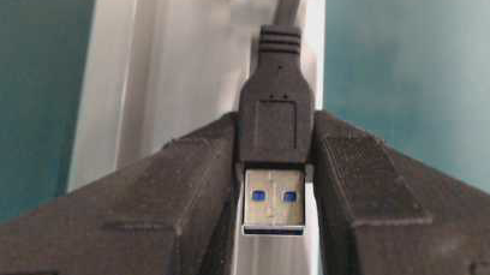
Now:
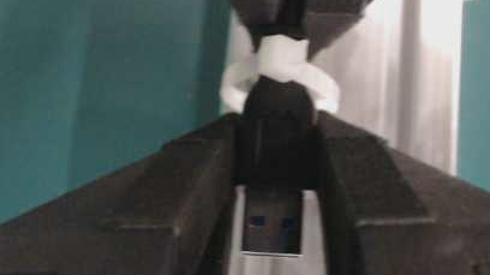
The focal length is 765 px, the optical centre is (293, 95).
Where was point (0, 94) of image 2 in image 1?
out of view
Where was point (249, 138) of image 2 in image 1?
moved
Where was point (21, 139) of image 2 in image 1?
out of view
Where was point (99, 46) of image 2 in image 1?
out of view
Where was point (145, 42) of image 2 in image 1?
out of view
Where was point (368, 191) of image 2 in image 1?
on the gripper
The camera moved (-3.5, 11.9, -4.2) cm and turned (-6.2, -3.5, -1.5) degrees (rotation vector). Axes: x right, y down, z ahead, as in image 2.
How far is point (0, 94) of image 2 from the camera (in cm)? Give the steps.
Match in image 1: out of view, so can't triangulate
Depth ≈ 22.1 cm
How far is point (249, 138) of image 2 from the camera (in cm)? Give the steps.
Match in image 1: it moved, so can't triangulate
Depth ≈ 15.5 cm
